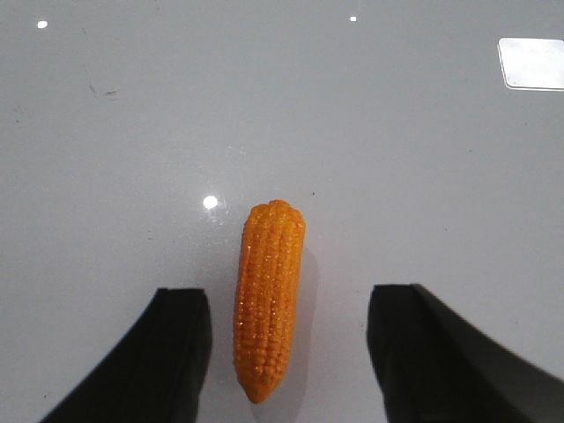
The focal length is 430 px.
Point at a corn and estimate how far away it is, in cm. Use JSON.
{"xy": [275, 226], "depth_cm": 30.7}
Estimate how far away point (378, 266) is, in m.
0.334
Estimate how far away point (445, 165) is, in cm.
37.8
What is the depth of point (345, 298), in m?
0.323
